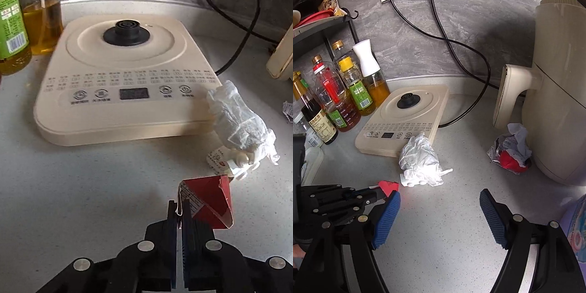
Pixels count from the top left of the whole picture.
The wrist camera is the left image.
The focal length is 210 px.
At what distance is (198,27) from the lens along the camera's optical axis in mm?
294

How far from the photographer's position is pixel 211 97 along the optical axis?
0.156 meters

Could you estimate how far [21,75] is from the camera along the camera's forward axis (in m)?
0.214

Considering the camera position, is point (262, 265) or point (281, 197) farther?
point (281, 197)

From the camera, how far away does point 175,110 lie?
0.158 meters

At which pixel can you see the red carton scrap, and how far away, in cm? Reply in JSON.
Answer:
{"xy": [208, 203], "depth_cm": 12.0}

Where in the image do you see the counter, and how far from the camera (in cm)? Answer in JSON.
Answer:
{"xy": [43, 201], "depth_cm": 13.6}

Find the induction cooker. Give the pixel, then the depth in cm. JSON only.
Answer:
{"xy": [127, 74], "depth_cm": 18.0}

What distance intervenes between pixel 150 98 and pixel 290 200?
15.6 cm

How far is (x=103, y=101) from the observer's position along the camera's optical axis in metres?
0.158

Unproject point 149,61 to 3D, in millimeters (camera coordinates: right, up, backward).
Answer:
(1, 85, -194)

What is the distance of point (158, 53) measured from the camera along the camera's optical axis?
20.4cm

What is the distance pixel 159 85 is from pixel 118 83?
35 mm

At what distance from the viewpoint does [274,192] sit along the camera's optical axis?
0.154 meters

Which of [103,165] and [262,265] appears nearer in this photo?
[262,265]

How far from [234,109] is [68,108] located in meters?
0.125

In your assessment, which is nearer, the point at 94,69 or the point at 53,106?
the point at 53,106

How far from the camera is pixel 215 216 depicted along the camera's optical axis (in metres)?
0.120

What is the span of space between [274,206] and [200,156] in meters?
0.081

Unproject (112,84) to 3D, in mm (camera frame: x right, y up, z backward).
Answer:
(-30, 53, -170)
